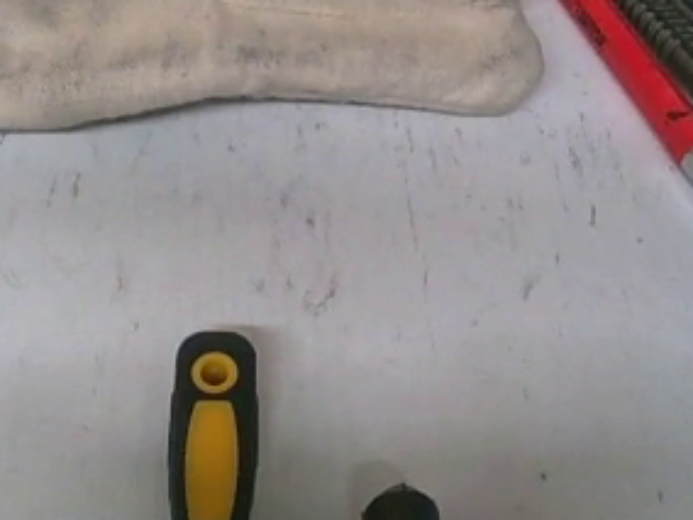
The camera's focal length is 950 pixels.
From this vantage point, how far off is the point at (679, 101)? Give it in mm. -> The point at (679, 101) appears at a camera distance of 242 mm.
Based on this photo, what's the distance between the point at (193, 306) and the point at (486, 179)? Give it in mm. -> The real-world distance between the point at (193, 306) and the point at (486, 179) is approximately 79 mm.
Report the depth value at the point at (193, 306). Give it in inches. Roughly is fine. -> Seen from the camera, the point at (193, 306) lies at a depth of 8 in.
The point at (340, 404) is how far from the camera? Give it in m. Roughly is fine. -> Along the camera's viewing axis, the point at (340, 404) is 0.19 m out.
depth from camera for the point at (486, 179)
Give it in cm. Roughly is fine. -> The point at (486, 179) lies at roughly 23 cm from the camera.
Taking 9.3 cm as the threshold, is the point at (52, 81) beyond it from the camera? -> Yes.
